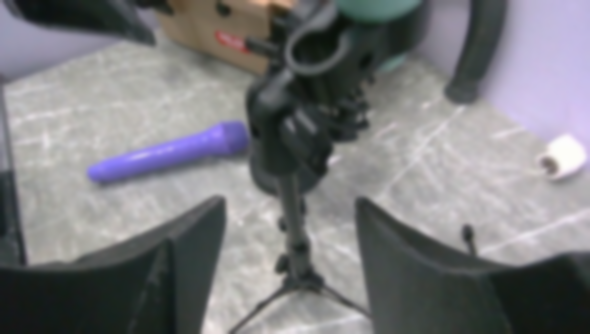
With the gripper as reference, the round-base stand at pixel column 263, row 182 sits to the left.
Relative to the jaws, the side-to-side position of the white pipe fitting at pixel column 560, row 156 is 0.362 m to the right.
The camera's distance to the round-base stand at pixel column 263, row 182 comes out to 0.425 m.
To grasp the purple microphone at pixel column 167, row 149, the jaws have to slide left.
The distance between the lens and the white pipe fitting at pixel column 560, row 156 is 0.410 m.
